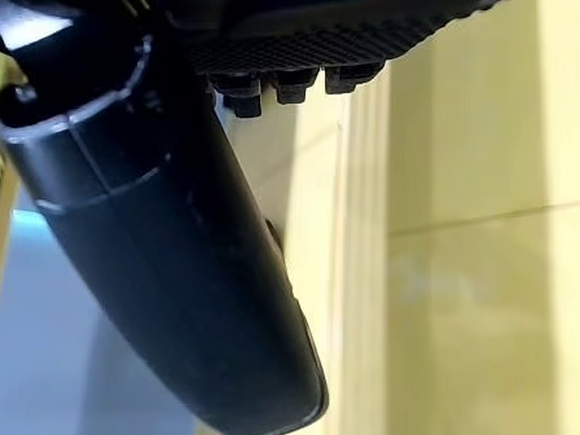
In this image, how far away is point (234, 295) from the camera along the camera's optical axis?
0.212 ft

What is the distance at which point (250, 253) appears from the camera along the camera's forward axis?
2.55 inches

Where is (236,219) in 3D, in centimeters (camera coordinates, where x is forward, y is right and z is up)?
(6.2, -0.9, 0.0)

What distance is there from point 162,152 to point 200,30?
21 millimetres

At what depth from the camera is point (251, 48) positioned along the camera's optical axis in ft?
0.22

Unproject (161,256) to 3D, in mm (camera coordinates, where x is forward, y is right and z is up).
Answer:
(57, -19, -6)

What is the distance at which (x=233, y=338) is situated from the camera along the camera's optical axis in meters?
0.07

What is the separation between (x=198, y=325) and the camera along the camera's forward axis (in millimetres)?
65

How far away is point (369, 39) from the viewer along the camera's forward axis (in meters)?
0.07

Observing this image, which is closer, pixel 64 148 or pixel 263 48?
pixel 64 148

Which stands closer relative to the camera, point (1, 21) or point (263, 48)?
point (1, 21)

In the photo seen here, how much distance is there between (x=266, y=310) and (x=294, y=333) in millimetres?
12

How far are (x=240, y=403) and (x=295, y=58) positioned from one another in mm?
68

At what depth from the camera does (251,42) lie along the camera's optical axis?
0.06 m

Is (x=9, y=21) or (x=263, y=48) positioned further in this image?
(x=263, y=48)

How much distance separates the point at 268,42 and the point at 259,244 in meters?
0.03

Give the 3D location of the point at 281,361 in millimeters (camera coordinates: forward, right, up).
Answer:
(77, -2, -28)

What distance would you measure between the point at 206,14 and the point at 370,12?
0.076 ft

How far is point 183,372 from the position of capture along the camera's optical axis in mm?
70

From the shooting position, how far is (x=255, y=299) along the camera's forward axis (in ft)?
0.22
